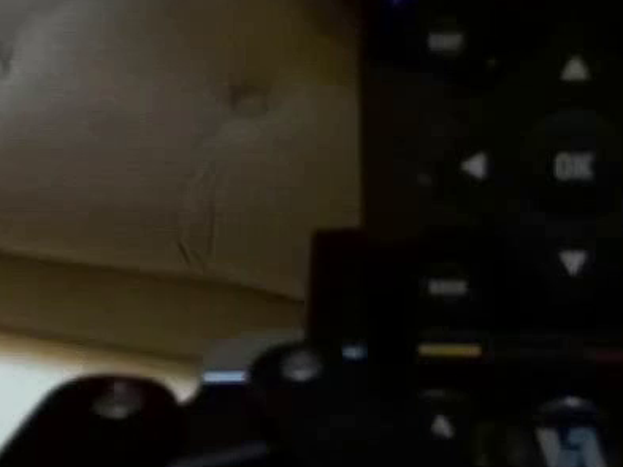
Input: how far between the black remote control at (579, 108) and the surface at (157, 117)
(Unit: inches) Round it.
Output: About 21 in apart.
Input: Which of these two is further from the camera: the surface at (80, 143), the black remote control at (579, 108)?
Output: The farther one is the surface at (80, 143).
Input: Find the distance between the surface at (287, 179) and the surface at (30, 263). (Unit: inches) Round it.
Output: Somewhere around 7 in.
